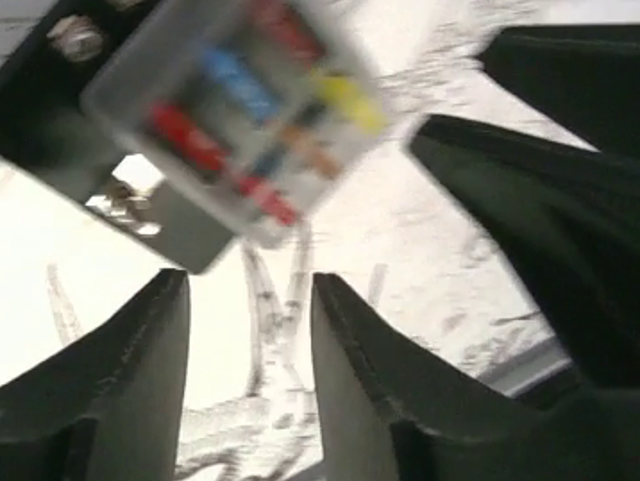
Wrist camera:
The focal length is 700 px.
Let me know the depth of the spot at pixel (204, 356). In inches, please. -> It's roughly 9.2 inches from the lens.
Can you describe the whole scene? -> Dark gripper fingers reach in from the bottom and right edges over a pale surface with grey markings. Near the top left is a see-through container with red, blue, yellow and orange pieces, next to a dark object with shiny metal-looking parts. The image is blurry, and part of the surface is very bright.
From the camera, how far is the point at pixel (202, 74)? In inches, please. -> It's 5.3 inches away.
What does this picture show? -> It shows a blurry close view of a clear container with small colourful pieces in it, seen past dark gripper fingers above a pale, marked surface.
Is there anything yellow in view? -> Yes, a small yellow piece.
